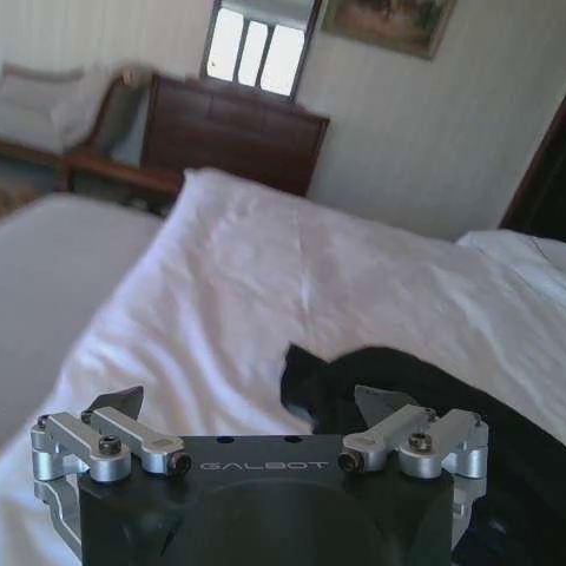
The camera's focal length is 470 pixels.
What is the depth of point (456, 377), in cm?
73.4
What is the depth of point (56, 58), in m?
3.37
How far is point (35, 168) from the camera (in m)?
3.46
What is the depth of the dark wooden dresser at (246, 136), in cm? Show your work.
Real span ≈ 113.4 cm
Opposite edges: (149, 119), (320, 150)
Apparent span = √((320 - 149)² + (150 - 119)²) = 174 px
Depth = focal length · real span / apparent span = 470 · 113.4 / 174 = 306.3 cm
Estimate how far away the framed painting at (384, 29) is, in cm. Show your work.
Real span ≈ 81.1 cm
Opposite edges: (323, 29), (445, 29)
Apparent span = 445 - 323 = 122 px
Depth = focal length · real span / apparent span = 470 · 81.1 / 122 = 312.4 cm
